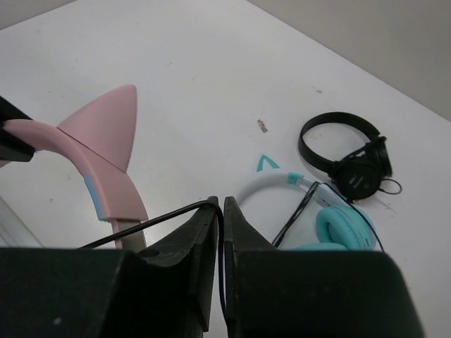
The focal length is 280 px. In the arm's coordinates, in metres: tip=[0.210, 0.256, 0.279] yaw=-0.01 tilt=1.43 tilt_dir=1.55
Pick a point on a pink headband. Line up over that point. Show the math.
Pink headband: pixel (99, 179)
Spot straight below the gripper: (210, 283)
Gap right in the picture ≈ -0.056 m
Gap up in the picture ≈ -0.004 m
Picture right, in the arm's axes = (cos(yaw), sin(yaw)) = (cos(-0.01), sin(-0.01)) = (1.000, -0.010)
Picture up, in the arm's axes = (-sin(yaw), cos(yaw)) = (0.010, 1.000)
Move = gap right × picture right + gap up × picture up = -0.056 × (1.000, -0.010) + (-0.004) × (0.010, 1.000) = (-0.056, -0.003) m
Goal = tip + move = (0.210, 0.256) + (-0.056, -0.003) = (0.154, 0.253) m
Distance to move = √((-0.056)² + (-0.003)²) = 0.056 m
Already lined up (within 0.02 m)? 0.056 ≥ 0.02, so no
